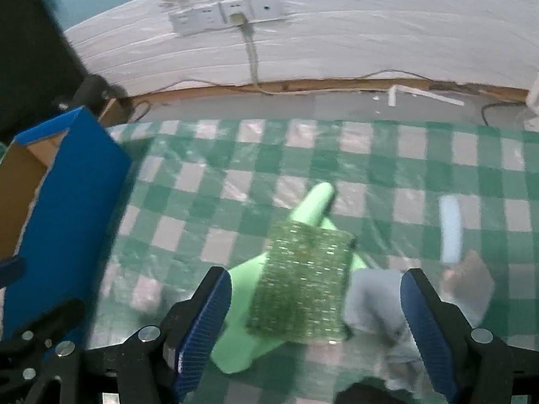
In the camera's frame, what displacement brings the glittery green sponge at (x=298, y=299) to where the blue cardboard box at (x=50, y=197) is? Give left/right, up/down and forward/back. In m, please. Left: 0.25 metres, up: 0.08 metres, back: 0.02 metres
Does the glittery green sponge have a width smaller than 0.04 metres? No
